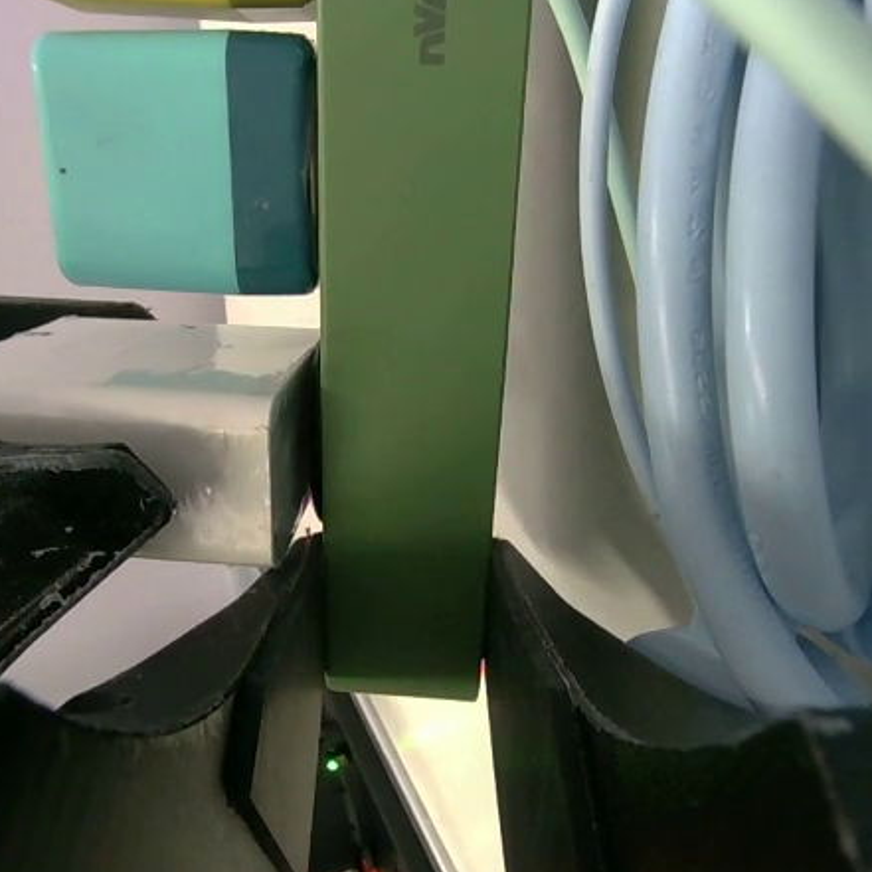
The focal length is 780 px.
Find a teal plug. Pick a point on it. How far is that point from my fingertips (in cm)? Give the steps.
Where the fingertips would meet: at (406, 557), depth ≈ 14.9 cm
Teal plug: at (174, 133), depth ≈ 12.0 cm
Forward = object depth − fingertip depth = 12.0 − 14.9 = -2.9 cm
Right of the fingertips ≈ -3.6 cm
Down from the fingertips ≈ -6.9 cm
Distance = √(forward² + right² + down²) = √((-2.9)² + (-3.6)² + (-6.9)²) = 8.3 cm
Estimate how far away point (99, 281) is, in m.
0.13
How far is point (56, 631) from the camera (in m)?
0.61
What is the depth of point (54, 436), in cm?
11.3
